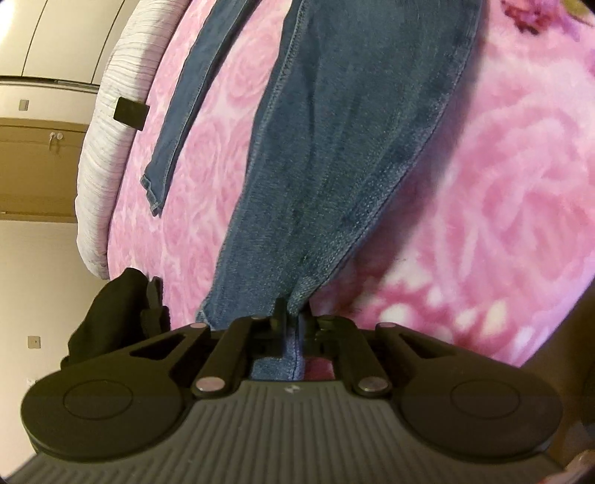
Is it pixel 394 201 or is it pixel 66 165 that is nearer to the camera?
pixel 394 201

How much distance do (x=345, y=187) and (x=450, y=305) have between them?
89 millimetres

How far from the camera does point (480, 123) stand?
0.102 m

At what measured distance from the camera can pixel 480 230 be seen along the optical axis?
10.7 cm

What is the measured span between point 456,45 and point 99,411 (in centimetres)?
20.1

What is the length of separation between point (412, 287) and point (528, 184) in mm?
79

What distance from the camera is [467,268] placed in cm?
11.2

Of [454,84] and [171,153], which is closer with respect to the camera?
[454,84]

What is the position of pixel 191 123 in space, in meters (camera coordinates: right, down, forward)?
(-0.151, -0.177, 0.350)

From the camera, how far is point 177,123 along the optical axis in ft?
1.246

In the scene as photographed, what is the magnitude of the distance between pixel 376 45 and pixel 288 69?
76 mm

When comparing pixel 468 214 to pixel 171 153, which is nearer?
pixel 468 214

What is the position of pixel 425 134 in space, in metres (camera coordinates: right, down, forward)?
(0.062, -0.054, 0.115)

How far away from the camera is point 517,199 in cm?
9.2

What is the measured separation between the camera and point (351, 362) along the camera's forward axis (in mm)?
72

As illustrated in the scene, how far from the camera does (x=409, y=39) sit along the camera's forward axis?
121 mm

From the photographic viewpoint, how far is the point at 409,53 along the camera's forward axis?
0.402 ft

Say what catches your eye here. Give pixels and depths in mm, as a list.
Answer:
- pink rose-patterned bed (501, 185): 98 mm
- jeans (345, 148): 160 mm
